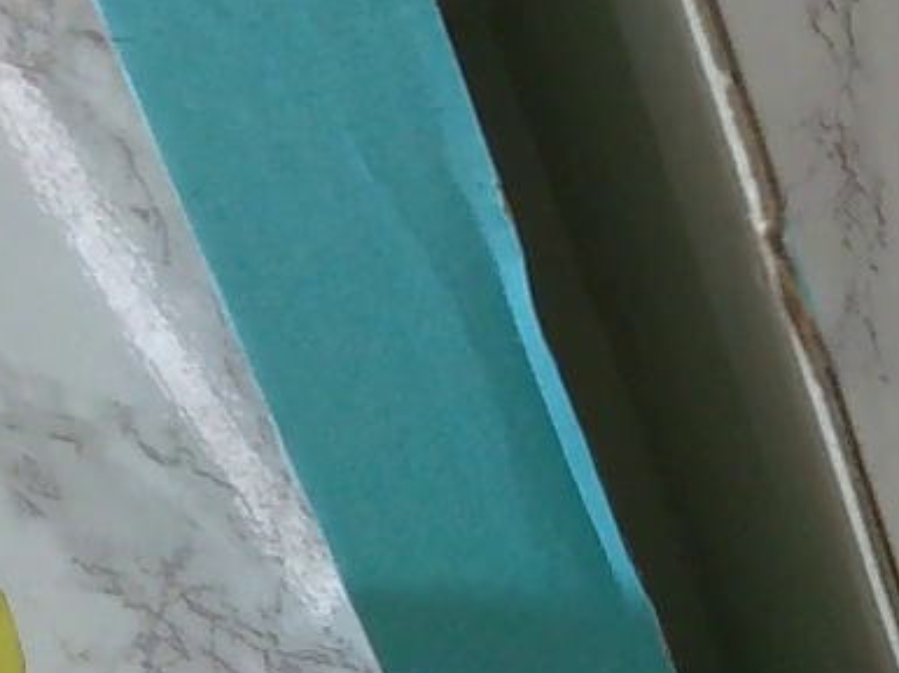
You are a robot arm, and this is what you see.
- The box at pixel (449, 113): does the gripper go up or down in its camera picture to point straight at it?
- Up
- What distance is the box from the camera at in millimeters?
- 74 millimetres
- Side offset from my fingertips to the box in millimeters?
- 2 millimetres to the left
